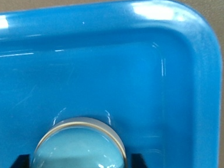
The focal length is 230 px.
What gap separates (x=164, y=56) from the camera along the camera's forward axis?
0.143 m

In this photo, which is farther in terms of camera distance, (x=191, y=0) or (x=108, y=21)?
(x=191, y=0)

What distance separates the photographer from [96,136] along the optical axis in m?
0.132

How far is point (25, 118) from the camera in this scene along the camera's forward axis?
156mm

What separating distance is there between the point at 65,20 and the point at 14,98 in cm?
7.6

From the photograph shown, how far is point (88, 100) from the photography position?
0.153m

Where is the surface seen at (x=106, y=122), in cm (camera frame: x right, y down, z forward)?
(-0.4, 2.7, 15.7)

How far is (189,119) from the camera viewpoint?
0.130 m

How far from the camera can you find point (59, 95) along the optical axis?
5.97 inches

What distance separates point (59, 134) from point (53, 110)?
0.026 meters

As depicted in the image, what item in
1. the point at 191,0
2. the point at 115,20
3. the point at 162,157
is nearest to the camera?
the point at 115,20

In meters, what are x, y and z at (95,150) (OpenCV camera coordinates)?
(-0.009, 0.038, 0.127)

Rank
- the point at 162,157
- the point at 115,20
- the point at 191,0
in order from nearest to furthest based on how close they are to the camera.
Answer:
the point at 115,20 → the point at 191,0 → the point at 162,157

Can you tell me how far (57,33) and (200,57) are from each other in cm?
7.3

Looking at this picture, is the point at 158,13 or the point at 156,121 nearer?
the point at 158,13

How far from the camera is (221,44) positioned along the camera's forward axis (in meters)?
0.148

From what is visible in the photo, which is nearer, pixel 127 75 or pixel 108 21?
pixel 108 21

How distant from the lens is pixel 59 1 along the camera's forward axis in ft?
0.455

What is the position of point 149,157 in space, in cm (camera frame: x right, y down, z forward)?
(2.7, 5.2, 16.3)

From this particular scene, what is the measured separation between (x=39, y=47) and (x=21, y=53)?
16 mm

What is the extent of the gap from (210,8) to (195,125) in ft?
0.237

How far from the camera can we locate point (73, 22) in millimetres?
107

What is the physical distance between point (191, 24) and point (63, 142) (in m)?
0.093
